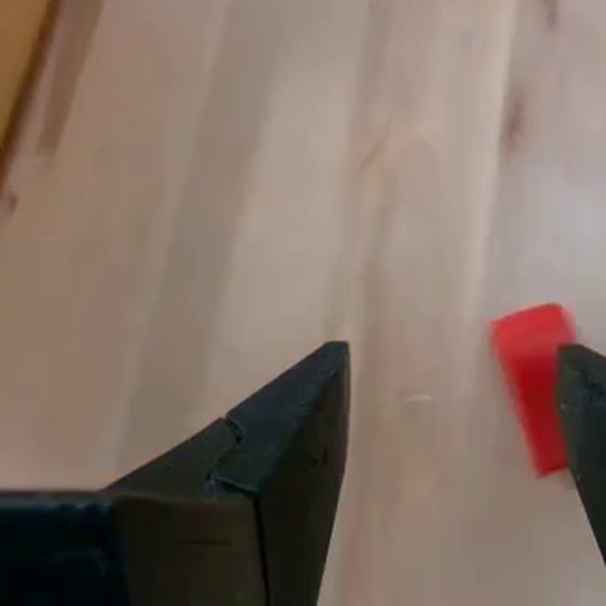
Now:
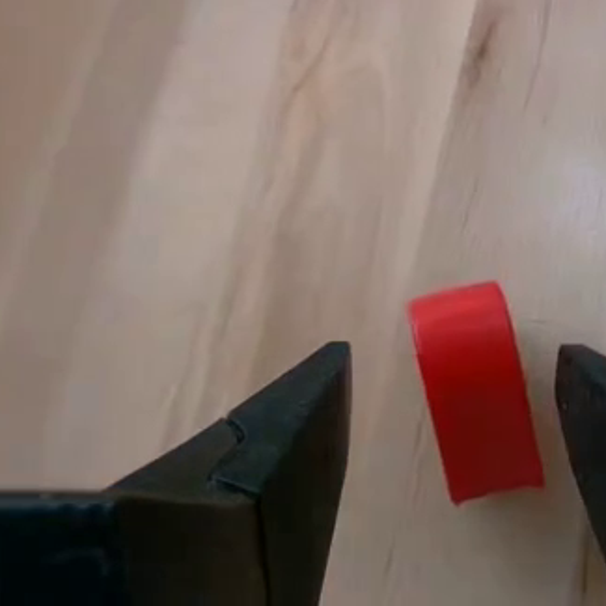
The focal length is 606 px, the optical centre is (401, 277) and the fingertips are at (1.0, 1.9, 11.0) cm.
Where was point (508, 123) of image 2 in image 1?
[541, 179]
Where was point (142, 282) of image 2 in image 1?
[257, 319]
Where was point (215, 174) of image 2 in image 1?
[307, 232]
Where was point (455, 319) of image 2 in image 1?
[527, 333]
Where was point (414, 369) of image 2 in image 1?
[496, 373]
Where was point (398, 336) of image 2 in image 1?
[472, 349]
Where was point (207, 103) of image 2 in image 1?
[294, 177]
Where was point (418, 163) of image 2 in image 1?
[474, 214]
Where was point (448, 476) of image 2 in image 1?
[535, 452]
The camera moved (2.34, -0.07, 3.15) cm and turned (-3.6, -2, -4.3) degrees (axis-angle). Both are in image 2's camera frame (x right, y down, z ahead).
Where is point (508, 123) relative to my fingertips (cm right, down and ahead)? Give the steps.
Match in image 1: (541, 179)
Lens distortion: small
Without the rotation = (541, 179) rotated by (3.6, 2, 4.3) degrees = (574, 150)
Shift in x = 574 - 508 = 66 px
Pixels from centre = 574 - 401 = 173 px
Depth = (focal length * move right - pixels from centre * move ahead) / shift = (606 * 2.34 - 173 * 3.15) / 66 = (1418.04 - 544.95) / 66 = 873.09 / 66 = 13.2 cm
Right of the camera = (x - centre x) * depth / focal length = (508 - 401) * 13.2 / 606 = 2.3 cm
Down from the camera = (y - centre y) * depth / focal length = (123 - 277) * 13.2 / 606 = -3.4 cm
Offset = (right, down, depth) - fingertips = (2.3, -3.4, 13.2) - (1.0, 1.9, 11.0) = (1.3, -5.3, 2.2) cm
Would the fingertips close on that exact spot? no
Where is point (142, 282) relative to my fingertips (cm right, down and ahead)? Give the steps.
Match in image 1: (257, 319)
Lens distortion: small
Without the rotation = (257, 319) rotated by (3.6, 2, 4.3) degrees = (278, 271)
Shift in x = 278 - 142 = 136 px
Pixels from centre = 278 - 401 = -123 px
Depth = (focal length * move right - pixels from centre * move ahead) / shift = (606 * 2.34 - (-123) * 3.15) / 136 = (1418.04 - (-387.45)) / 136 = 1805.49 / 136 = 13.3 cm
Right of the camera = (x - centre x) * depth / focal length = (142 - 401) * 13.3 / 606 = -5.7 cm
Down from the camera = (y - centre y) * depth / focal length = (282 - 277) * 13.3 / 606 = 0.1 cm
Offset = (right, down, depth) - fingertips = (-5.7, 0.1, 13.3) - (1.0, 1.9, 11.0) = (-6.7, -1.8, 2.3) cm
Would the fingertips close on that exact spot? no
